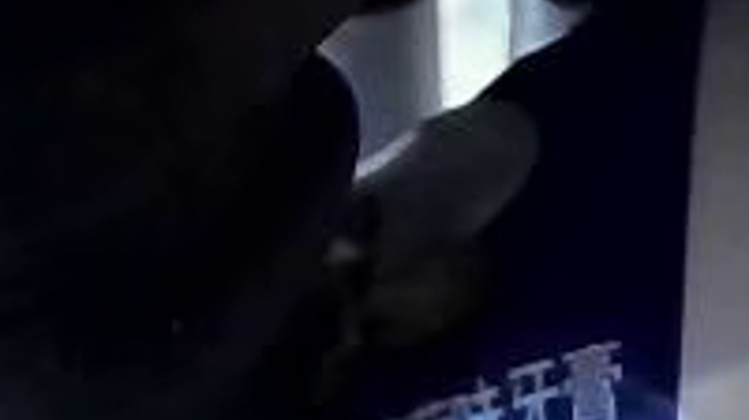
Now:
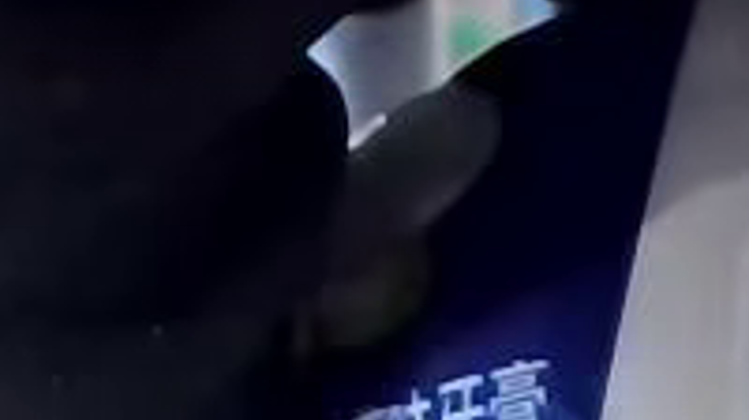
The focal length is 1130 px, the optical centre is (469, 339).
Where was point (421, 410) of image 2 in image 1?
moved
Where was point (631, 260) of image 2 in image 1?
moved
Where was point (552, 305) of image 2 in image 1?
moved
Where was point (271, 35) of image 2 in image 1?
on the gripper
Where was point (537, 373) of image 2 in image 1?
moved
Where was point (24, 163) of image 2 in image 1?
on the gripper
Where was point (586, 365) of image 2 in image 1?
moved
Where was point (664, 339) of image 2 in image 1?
moved
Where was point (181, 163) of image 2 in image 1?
on the gripper
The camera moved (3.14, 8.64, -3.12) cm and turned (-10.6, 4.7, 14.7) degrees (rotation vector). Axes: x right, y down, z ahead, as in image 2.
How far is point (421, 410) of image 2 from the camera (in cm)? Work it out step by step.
Same point in image 1: it moved, so can't triangulate
Depth: about 9.1 cm
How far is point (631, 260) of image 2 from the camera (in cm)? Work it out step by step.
Same point in image 1: it moved, so can't triangulate
Depth: about 8.3 cm
